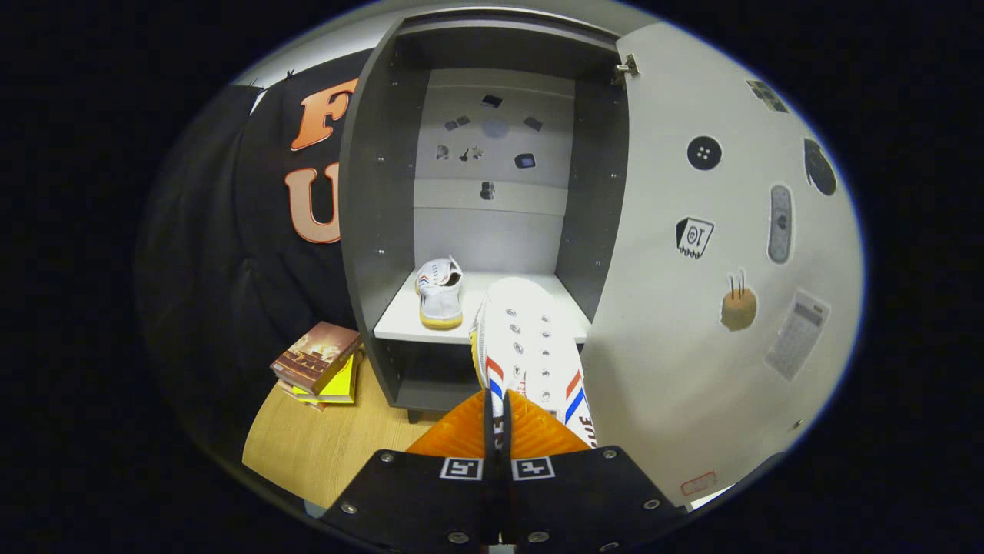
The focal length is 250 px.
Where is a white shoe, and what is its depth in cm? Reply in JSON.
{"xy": [439, 275], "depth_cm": 43.9}
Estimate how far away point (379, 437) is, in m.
0.417
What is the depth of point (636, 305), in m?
0.264
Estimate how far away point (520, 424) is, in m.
0.098
